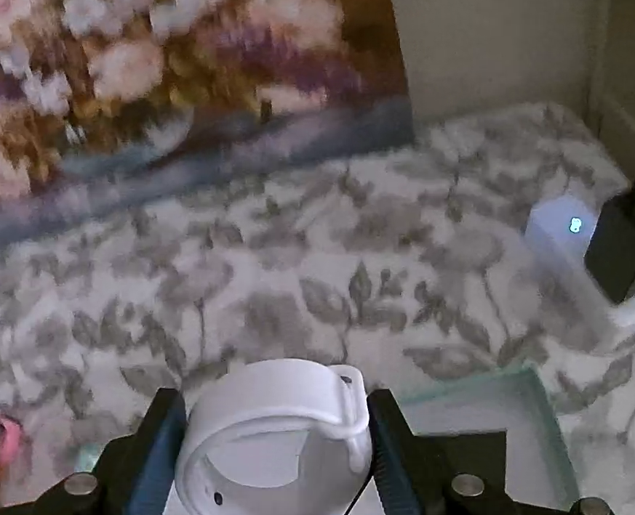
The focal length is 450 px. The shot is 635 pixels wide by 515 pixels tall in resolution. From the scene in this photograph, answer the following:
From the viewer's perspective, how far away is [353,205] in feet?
1.27

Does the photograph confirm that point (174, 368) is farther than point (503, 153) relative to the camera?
No

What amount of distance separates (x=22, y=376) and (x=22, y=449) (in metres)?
0.07

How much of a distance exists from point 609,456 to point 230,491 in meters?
0.23

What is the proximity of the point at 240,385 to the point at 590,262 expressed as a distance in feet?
0.84

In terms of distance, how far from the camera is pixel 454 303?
11.95 inches

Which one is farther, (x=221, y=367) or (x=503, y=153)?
(x=503, y=153)

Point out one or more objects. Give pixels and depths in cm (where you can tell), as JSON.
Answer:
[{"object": "white wristband", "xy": [279, 449]}, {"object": "pale tray", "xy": [545, 423], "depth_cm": 22.4}]

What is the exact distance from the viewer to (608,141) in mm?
430

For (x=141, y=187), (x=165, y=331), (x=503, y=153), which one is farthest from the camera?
(x=141, y=187)

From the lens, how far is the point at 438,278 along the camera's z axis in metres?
0.32

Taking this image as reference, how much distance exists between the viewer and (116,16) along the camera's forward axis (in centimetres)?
32.5

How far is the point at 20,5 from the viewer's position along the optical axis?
11.77 inches

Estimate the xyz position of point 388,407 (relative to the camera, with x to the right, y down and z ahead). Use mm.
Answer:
(17, 36, 102)

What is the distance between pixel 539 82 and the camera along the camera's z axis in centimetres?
45.1

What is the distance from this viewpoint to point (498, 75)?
0.45 m

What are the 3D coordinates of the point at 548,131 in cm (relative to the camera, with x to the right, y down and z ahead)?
(24.1, -13.1, 40.6)

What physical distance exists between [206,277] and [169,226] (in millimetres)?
89
